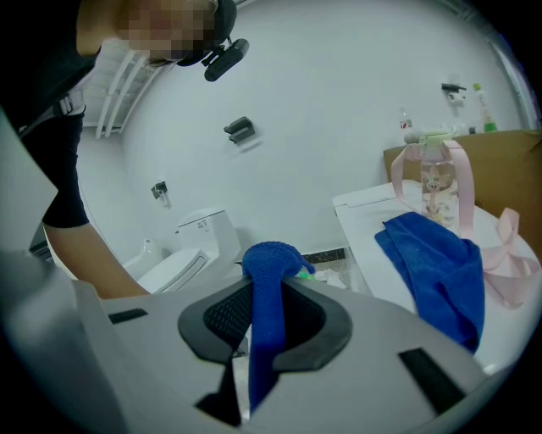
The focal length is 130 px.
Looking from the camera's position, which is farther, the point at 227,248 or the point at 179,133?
the point at 179,133

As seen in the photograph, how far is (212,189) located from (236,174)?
26.3cm

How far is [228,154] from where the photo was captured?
34.48 inches

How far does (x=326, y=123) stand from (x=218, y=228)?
3.013 feet

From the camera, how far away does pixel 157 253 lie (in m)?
1.36

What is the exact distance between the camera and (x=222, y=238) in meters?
0.76

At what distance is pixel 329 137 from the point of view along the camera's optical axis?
65.9cm

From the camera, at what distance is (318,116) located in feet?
2.09

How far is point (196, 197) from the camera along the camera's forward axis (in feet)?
3.53

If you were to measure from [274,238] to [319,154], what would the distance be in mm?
663

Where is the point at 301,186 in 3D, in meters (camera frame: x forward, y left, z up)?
(0.799, -0.206, 0.176)

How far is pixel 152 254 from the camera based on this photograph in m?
1.28

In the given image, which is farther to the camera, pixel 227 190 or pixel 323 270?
pixel 227 190

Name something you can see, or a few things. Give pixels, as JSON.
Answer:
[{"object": "blue cloth", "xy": [270, 259]}]

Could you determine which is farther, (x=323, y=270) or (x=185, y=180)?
(x=185, y=180)

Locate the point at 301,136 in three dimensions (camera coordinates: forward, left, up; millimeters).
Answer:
(705, -202, 471)

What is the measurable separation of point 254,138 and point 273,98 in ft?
0.99

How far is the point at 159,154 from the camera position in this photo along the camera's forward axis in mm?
1096
